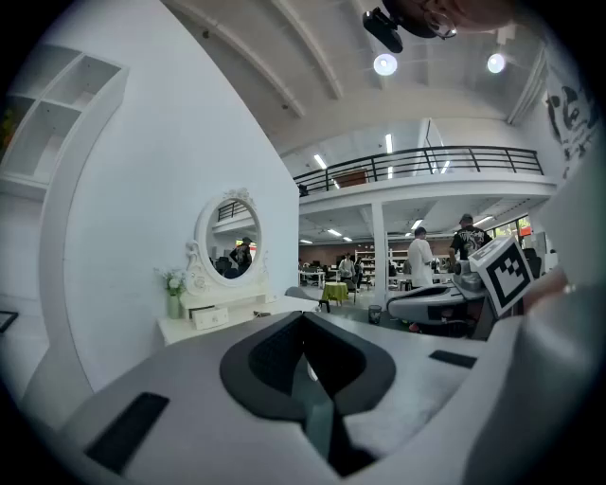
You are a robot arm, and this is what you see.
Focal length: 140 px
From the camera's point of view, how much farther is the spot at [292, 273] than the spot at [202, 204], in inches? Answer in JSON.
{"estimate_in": 32.5}
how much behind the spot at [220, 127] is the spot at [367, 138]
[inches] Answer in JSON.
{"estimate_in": 122.9}
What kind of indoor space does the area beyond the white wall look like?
An open two-level workspace
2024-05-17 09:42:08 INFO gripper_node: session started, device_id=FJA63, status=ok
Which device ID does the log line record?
FJA63
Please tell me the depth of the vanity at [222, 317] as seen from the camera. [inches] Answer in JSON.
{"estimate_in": 24.1}
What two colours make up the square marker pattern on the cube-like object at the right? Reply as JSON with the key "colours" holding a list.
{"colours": ["black", "white"]}
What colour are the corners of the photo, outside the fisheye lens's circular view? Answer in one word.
Black
